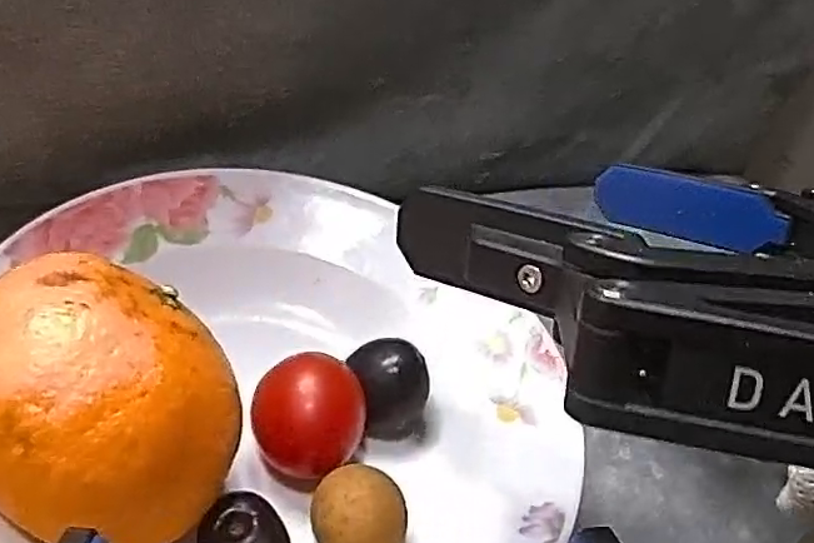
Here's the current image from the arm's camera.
If a sorter got both items wrong, which would it have put in the 'small' bin: the small orange fruit at pixel (93,394) or the dark round fruit at pixel (239,542)?
The small orange fruit.

To wedge a folded napkin into the gap between the small orange fruit at pixel (93,394) and the cherry tomato at pixel (308,412), which side of the cherry tomato at pixel (308,412) should it go against, from the camera's view: left or right?
Left.

From the camera's view, does putting your hand on the left side of the small orange fruit at pixel (93,394) and pushing move the small orange fruit at pixel (93,394) toward the cherry tomato at pixel (308,412)?
Yes.

To crop the dark round fruit at pixel (239,542) out of the photo while keeping the small orange fruit at pixel (93,394), which edge should you trim from: top or bottom?
Bottom.

Which half of the picture would contain the dark round fruit at pixel (239,542), right or left, after a flip that keeps the top and bottom edges where they are?
Right.

Taking the top-left corner as the origin, which would have the minimum y pixel coordinate, the dark round fruit at pixel (239,542) or the cherry tomato at pixel (308,412)?
The cherry tomato.

